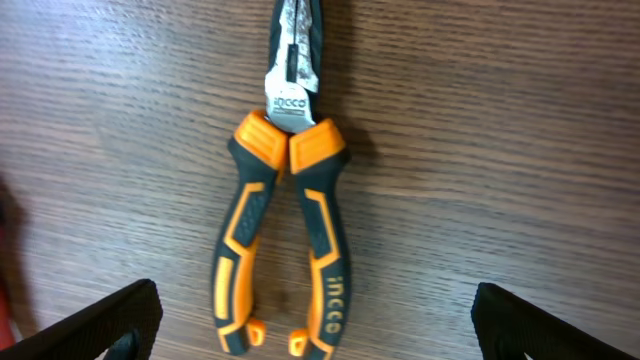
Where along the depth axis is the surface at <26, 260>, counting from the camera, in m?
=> It's about 0.157 m away.
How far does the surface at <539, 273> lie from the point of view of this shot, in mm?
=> Depth: 131 mm.
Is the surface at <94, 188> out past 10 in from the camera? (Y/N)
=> N
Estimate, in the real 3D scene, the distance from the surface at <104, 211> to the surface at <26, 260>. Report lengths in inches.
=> Estimated: 2.1 in.
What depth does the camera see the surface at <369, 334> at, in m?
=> It's roughly 0.148 m from the lens.
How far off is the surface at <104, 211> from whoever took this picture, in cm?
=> The camera is 14.4 cm from the surface at <104, 211>.
